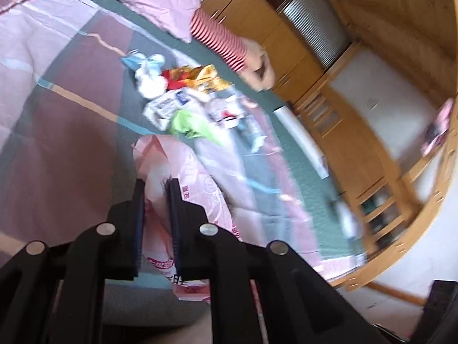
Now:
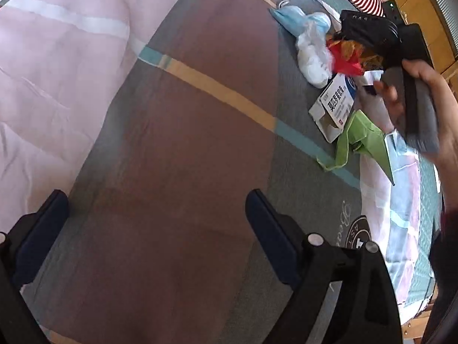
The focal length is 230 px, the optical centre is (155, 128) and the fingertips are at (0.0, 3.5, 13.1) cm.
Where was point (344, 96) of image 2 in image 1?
[172, 102]
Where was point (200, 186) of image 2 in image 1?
[76, 144]
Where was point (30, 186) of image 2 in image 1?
out of view
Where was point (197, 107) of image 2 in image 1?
[70, 108]
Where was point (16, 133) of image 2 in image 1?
out of view
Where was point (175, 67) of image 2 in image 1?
[57, 89]
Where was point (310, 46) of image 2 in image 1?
[143, 75]
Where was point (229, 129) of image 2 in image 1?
[88, 119]
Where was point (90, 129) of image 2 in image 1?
[15, 114]
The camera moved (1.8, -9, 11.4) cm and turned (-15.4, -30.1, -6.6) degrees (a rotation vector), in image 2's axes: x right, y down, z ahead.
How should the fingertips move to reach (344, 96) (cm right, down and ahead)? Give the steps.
In image 1: (172, 102)
Lens distortion: too large to triangulate
Estimated depth: about 19.1 cm
Right of the camera: about 21.2 cm
Down from the camera: about -3.7 cm
From the fingertips = (right, down, depth) - fingertips = (21.2, -3.7, 19.1) - (0.0, 3.5, 13.1) = (21.2, -7.2, 6.0) cm
Between the fingers? no
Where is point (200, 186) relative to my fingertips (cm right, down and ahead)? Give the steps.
In image 1: (76, 144)
Lens distortion: small
Corrected for the turn = (76, 144) rotated by (15.4, 30.1, 6.6) degrees = (203, 79)
Disparity in y = 79 - 186 = -107 px
Pixels from centre = 79 - 128 = -49 px
Depth = (focal length * move down - pixels from centre * move ahead) / disparity = (230 * (-9) - (-49) * 11.4) / (-107) = (-2070 - (-558.6)) / (-107) = -1511.4 / (-107) = 14.1 cm
Right of the camera: about 2.9 cm
Down from the camera: about 3.7 cm
From the fingertips = (right, down, depth) - fingertips = (2.9, 3.7, 14.1) - (0.0, 3.5, 13.1) = (2.9, 0.2, 1.0) cm
Between the fingers? maybe
